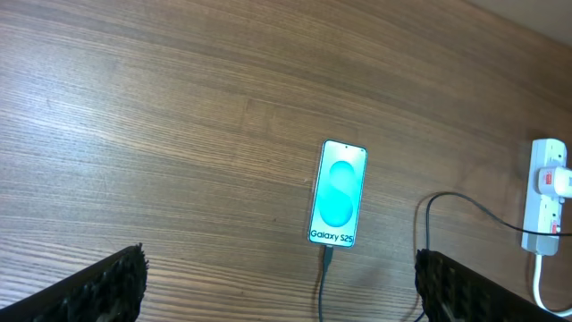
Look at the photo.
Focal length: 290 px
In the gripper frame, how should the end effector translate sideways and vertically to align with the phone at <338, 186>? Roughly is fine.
0.07 metres to the right, 0.14 metres down
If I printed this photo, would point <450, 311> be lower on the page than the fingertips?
yes
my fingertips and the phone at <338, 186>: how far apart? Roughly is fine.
0.33 metres
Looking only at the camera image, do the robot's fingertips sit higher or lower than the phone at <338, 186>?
lower
